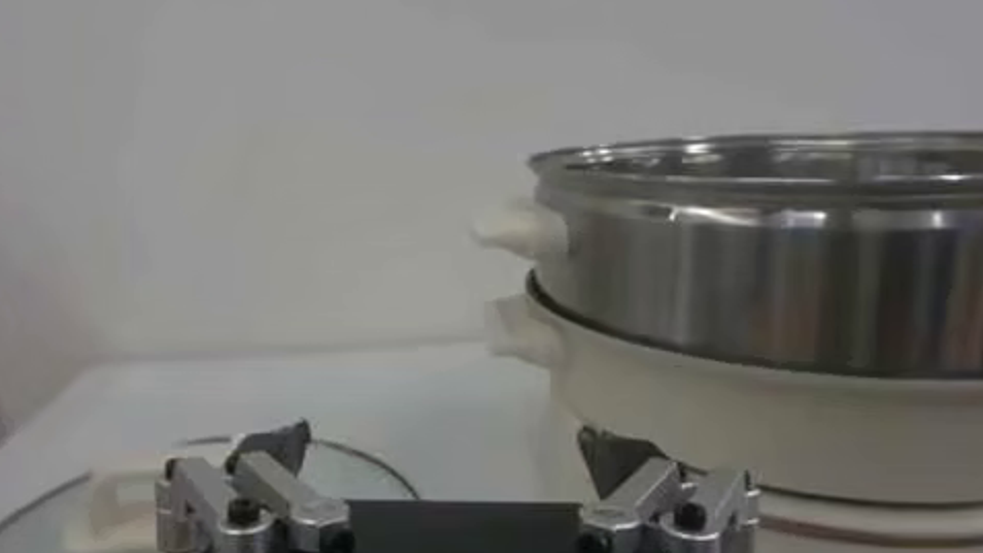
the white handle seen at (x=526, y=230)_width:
48 millimetres
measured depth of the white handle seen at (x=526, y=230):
343 millimetres
